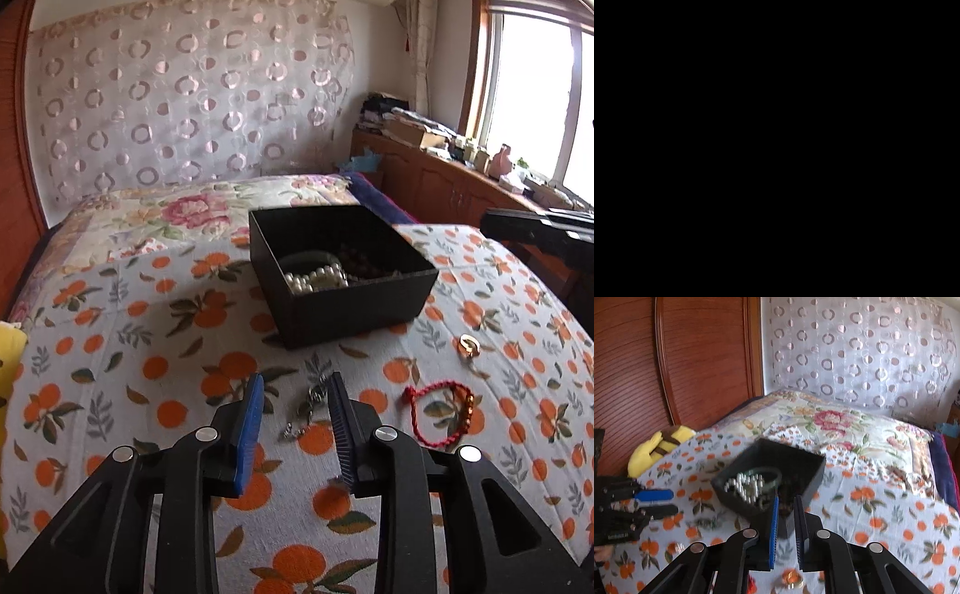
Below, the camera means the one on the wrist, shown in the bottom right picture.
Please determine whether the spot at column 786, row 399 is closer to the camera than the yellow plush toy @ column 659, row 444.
Nope.

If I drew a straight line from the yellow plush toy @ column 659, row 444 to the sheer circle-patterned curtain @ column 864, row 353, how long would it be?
About 196.7 centimeters.

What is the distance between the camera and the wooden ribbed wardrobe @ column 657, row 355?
About 61.4 centimeters.

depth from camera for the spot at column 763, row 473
About 29.8 centimeters.

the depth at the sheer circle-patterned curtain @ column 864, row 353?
About 148.9 centimeters.

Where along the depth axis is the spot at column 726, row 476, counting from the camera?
About 24.9 centimeters.

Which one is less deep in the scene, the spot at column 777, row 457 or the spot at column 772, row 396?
The spot at column 777, row 457.

